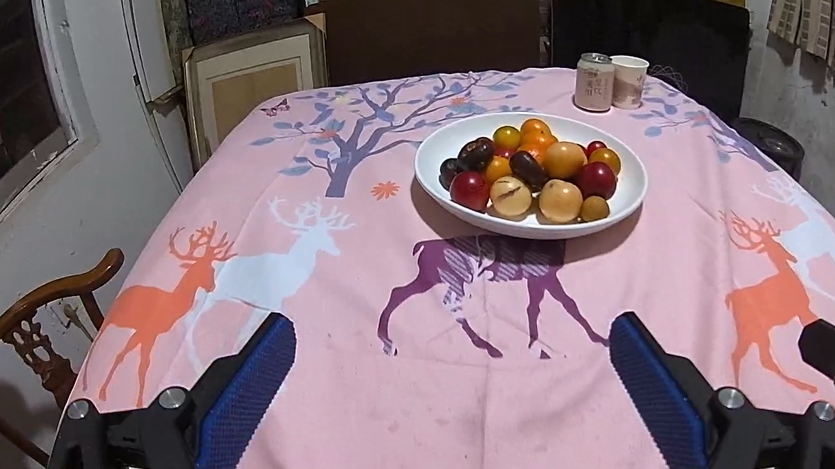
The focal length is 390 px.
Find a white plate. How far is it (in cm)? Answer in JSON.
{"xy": [448, 140], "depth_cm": 47.5}
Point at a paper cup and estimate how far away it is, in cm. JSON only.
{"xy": [630, 69], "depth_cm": 57.0}
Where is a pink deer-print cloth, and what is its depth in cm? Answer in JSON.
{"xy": [451, 449], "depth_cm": 20.2}
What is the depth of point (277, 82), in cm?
132.6
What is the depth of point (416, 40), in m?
1.361
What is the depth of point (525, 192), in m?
0.357
